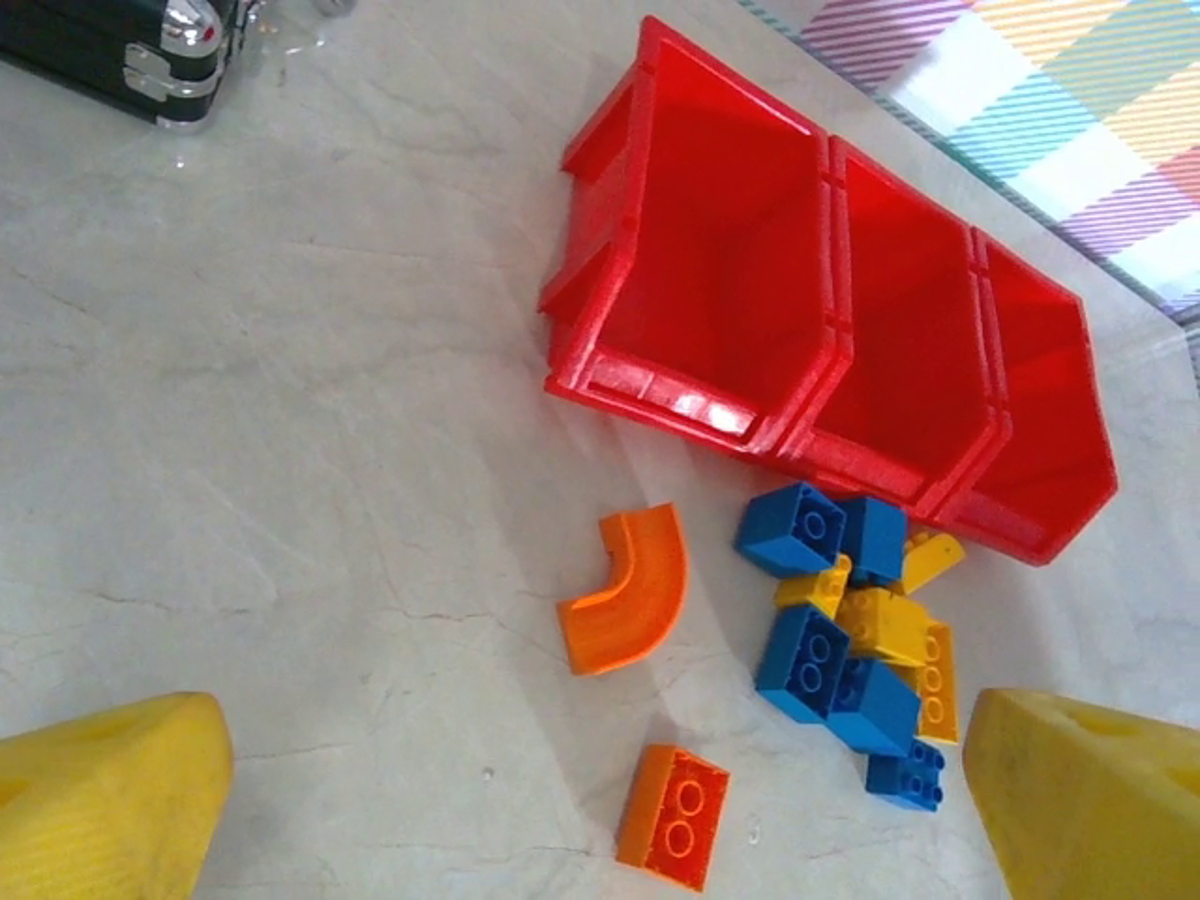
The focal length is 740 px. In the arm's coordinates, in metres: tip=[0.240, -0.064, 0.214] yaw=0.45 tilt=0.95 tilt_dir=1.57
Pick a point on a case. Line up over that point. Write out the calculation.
Case: at (104, 45)
Spot straight below the gripper: (289, 735)
Gap right in the picture ~ -0.097 m
Gap up in the picture ~ 0.221 m
Picture right, in the arm's axes = (cos(yaw), sin(yaw)) = (cos(0.45), sin(0.45)) = (0.900, 0.435)
Picture up, in the arm's axes = (-sin(yaw), cos(yaw)) = (-0.435, 0.900)
Move = gap right * picture right + gap up * picture up = -0.097 * (0.900, 0.435) + 0.221 * (-0.435, 0.900) = (-0.183, 0.157) m
Goal = tip + move = (0.240, -0.064) + (-0.183, 0.157) = (0.057, 0.093) m
Length of the move = sqrt((-0.183)**2 + 0.157**2) = 0.241 m
Lined up before the move (within 0.02 m)? 0.241 >= 0.02, so no
